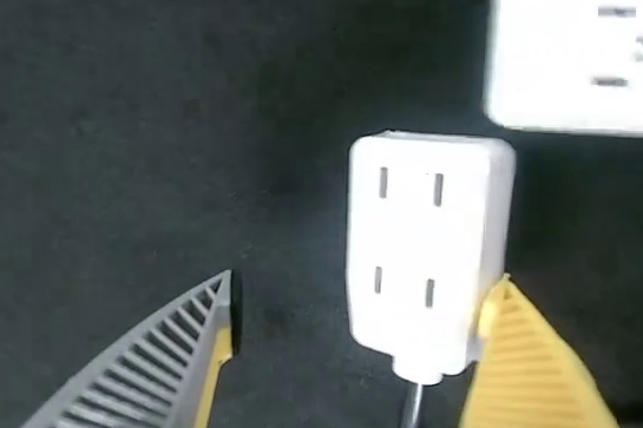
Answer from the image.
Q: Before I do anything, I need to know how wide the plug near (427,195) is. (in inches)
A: 1.3
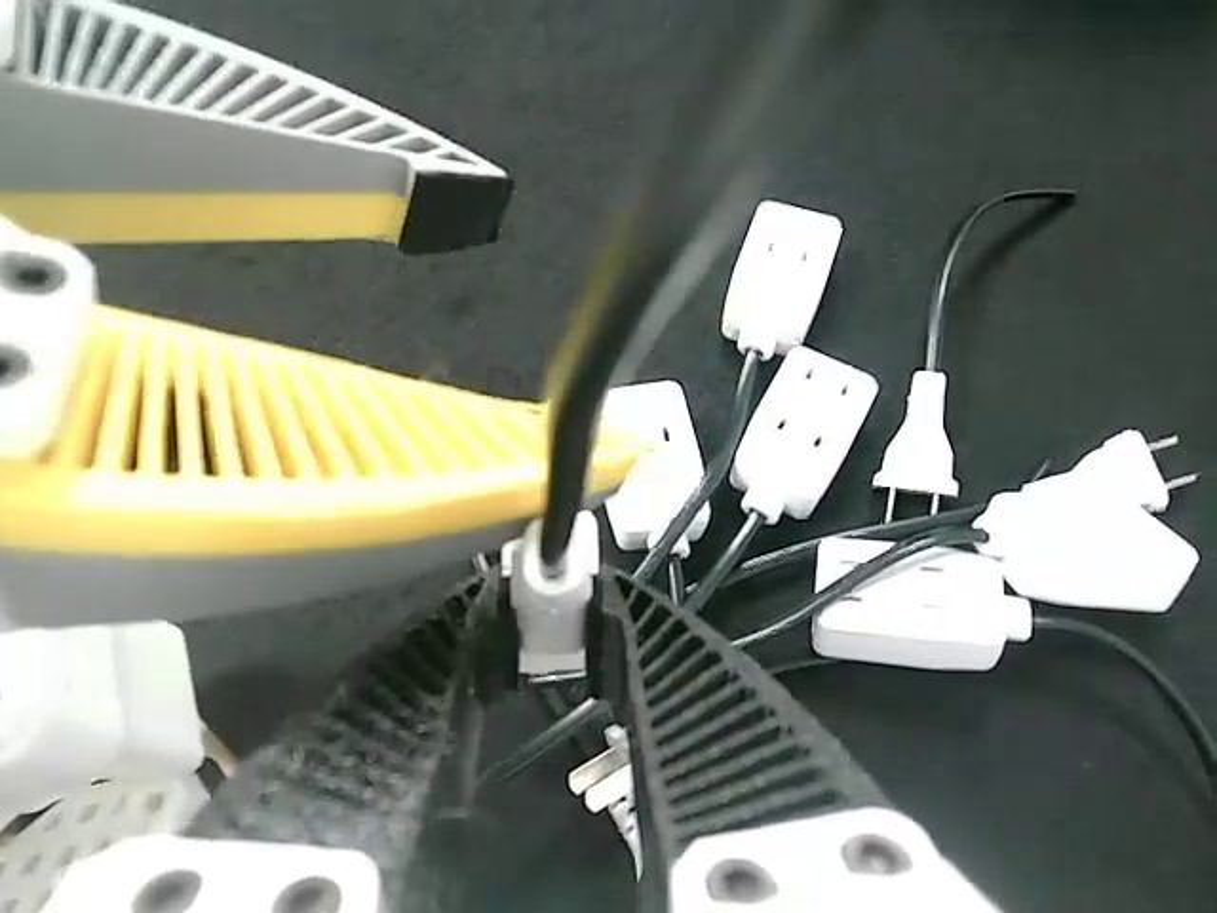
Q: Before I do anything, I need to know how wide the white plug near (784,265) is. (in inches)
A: 1.2
